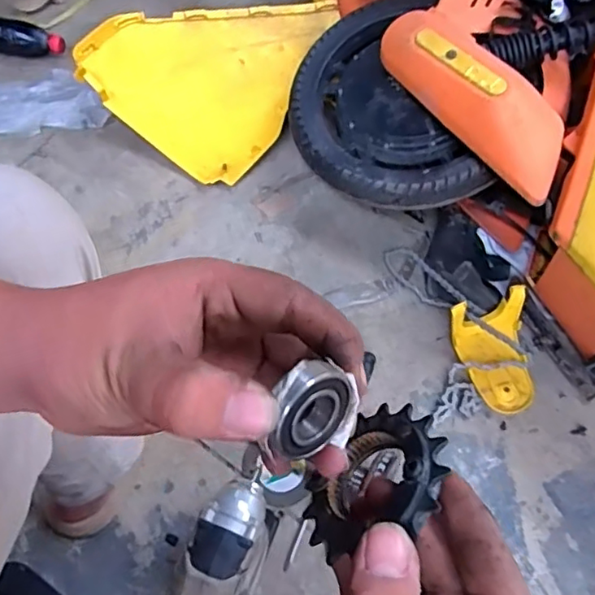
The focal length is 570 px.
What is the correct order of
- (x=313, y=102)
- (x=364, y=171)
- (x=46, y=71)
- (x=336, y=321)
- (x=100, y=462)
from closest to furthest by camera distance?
(x=336, y=321) < (x=100, y=462) < (x=364, y=171) < (x=313, y=102) < (x=46, y=71)

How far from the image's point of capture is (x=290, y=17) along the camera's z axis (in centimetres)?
101.6

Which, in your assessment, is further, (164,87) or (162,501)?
(164,87)

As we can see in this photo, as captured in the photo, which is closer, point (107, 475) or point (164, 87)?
point (107, 475)

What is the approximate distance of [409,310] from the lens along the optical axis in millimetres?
890

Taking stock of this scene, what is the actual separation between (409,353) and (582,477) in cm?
28.6

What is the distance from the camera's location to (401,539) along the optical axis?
0.187m

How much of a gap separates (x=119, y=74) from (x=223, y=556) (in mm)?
810

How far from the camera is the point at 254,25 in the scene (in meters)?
1.017

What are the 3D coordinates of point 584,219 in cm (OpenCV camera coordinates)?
(34.1, -9.3, 67.7)

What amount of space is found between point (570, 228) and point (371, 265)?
0.322 metres

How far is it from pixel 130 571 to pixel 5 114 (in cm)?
79.5

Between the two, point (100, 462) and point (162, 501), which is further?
point (162, 501)

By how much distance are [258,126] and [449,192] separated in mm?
373

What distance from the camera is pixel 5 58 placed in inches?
43.38

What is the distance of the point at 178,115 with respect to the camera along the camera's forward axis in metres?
1.000

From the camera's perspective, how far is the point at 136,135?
3.303ft

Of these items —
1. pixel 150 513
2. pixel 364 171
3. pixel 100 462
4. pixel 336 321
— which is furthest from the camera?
pixel 364 171

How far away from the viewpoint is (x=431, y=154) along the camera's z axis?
2.793 feet

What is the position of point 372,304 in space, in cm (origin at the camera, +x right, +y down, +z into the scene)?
(11.8, 1.1, 89.3)

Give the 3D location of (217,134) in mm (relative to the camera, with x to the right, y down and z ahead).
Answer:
(-141, -288, 1005)

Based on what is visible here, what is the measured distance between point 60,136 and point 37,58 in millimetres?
212

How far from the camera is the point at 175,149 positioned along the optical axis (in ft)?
3.297
